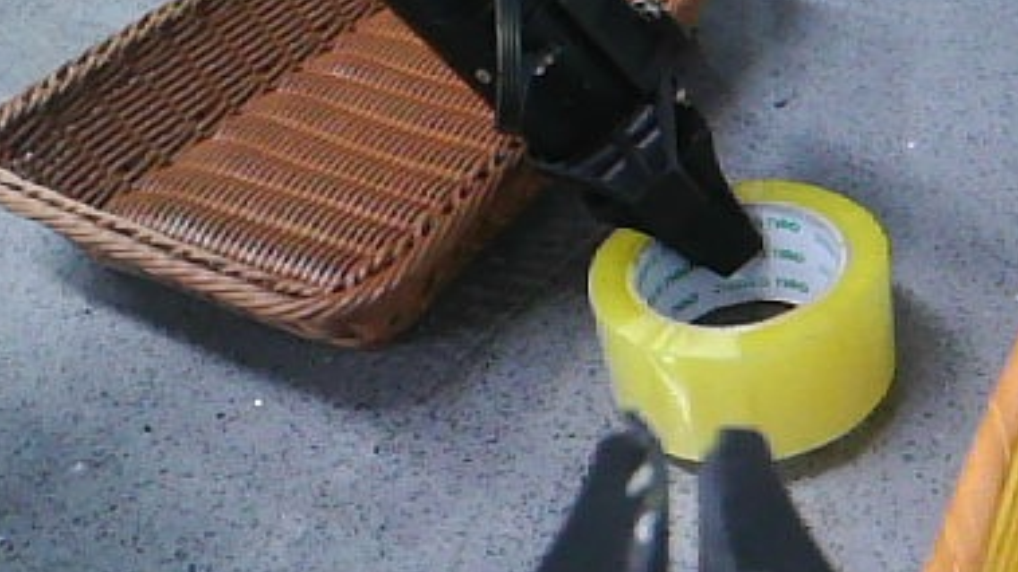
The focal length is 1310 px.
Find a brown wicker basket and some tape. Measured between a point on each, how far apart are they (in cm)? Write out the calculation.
Brown wicker basket: pixel (264, 149), depth ≈ 64.2 cm
Tape: pixel (796, 377), depth ≈ 43.8 cm
Difference across the image ≈ 25.2 cm
Depth difference = 64.2 − 43.8 = 20.4 cm
Straight-line distance = √(difference across the image² + depth difference²) = √(25.2² + 20.4²) = 32.4 cm
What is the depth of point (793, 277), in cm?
49.6
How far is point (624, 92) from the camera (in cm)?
46.2
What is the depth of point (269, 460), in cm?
50.0
